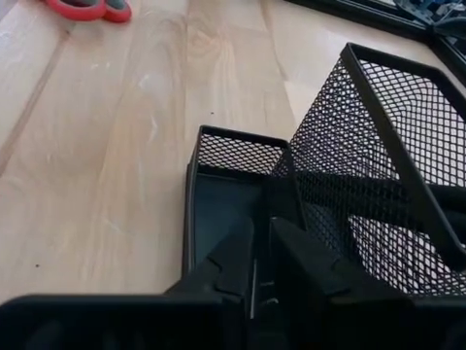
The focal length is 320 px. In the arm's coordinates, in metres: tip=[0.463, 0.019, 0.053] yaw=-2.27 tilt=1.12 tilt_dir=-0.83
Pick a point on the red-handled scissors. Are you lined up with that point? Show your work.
Red-handled scissors: at (118, 15)
Where the gripper would land if it went straight down: (217, 297)
Gap right in the image: about -0.102 m
Gap up in the image: about 0.230 m
Image right, in the arm's axes = (cos(yaw), sin(yaw)) = (cos(-2.27), sin(-2.27)) = (-0.644, -0.765)
Image up, in the arm's axes = (-sin(yaw), cos(yaw)) = (0.765, -0.644)
Move = gap right * image right + gap up * image up = -0.102 * (-0.644, -0.765) + 0.230 * (0.765, -0.644) = (0.242, -0.070) m
Goal = tip + move = (0.463, 0.019) + (0.242, -0.070) = (0.705, -0.051) m
Distance to move = sqrt(0.242^2 + (-0.070)^2) = 0.252 m
Lined up (within 0.02 m)? 0.252 >= 0.02, so no
